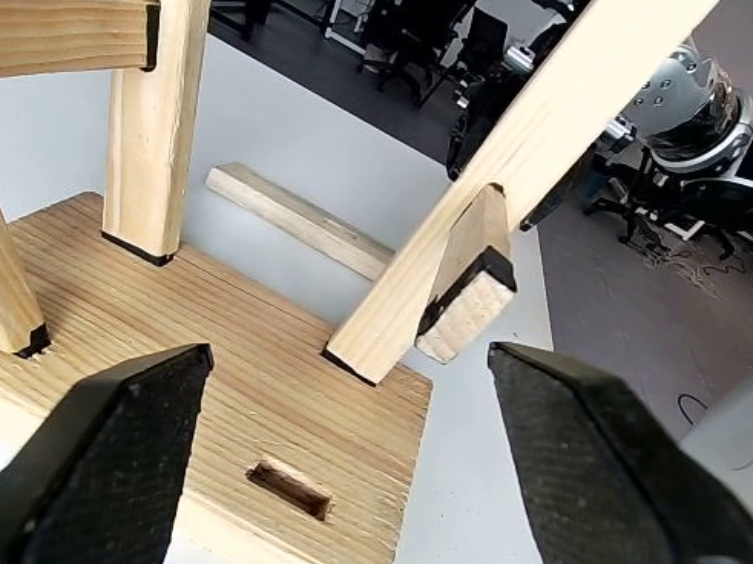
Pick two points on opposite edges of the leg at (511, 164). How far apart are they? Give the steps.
Actual size ≈ 3.2 cm
Edge pixels: (485, 142), (545, 193)
Size in pixels = √((545 − 485)² + (193 − 142)²) = 79 px
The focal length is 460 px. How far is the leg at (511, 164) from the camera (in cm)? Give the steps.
Depth = focal length × actual size / size in pixels = 460 × 3.2 / 79 = 18.6 cm
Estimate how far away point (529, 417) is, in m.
0.081
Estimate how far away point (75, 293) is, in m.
0.209
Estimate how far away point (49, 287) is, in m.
0.204
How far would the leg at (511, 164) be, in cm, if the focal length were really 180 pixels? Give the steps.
Depth = focal length × actual size / size in pixels = 180 × 3.2 / 79 = 7.3 cm
